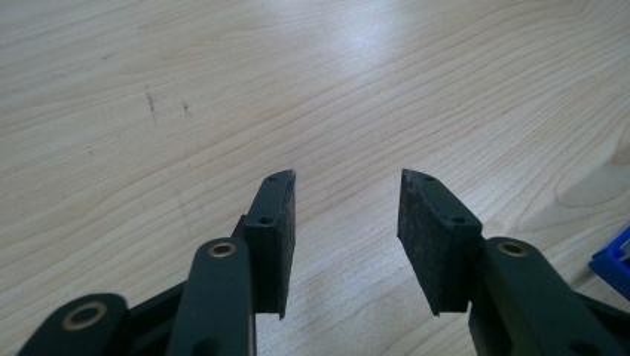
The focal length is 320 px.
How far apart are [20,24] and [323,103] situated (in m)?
0.295

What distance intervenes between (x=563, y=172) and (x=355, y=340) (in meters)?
0.136

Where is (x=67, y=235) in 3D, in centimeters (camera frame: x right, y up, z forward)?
(-13.0, -3.0, 16.8)

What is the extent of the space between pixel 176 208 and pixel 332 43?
0.526 ft

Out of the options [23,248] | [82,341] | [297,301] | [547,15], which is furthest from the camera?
[547,15]

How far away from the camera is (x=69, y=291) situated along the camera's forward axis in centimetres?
15.1

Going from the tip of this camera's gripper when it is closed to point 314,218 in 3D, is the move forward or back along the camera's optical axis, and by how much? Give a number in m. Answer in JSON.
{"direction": "forward", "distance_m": 0.049}

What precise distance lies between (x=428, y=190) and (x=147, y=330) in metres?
0.075

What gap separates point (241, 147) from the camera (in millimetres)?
192

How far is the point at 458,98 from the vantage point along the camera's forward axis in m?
0.200

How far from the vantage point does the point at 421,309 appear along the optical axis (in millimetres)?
135

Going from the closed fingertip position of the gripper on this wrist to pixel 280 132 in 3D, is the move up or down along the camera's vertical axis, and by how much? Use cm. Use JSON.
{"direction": "up", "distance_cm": 3.5}

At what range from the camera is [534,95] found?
0.644 feet

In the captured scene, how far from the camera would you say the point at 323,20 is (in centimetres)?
25.7

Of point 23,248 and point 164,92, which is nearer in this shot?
point 23,248

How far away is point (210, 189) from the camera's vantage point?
17.7 centimetres

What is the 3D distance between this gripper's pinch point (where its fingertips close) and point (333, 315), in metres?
0.056

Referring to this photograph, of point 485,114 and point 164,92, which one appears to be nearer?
point 485,114

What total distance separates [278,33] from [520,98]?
17.7 cm

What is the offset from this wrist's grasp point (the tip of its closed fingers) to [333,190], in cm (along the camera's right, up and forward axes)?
(0.0, 0.1, 5.7)

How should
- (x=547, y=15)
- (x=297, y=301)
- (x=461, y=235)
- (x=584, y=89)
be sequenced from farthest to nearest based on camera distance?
(x=547, y=15) > (x=584, y=89) > (x=297, y=301) > (x=461, y=235)

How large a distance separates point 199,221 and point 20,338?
0.289 feet

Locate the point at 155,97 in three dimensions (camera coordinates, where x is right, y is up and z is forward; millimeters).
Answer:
(-111, 56, 222)

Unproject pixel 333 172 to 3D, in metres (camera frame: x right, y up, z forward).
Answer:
(0.010, 0.003, 0.177)

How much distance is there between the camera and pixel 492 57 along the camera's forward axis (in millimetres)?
219

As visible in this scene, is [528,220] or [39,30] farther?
[39,30]

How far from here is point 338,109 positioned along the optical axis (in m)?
0.203
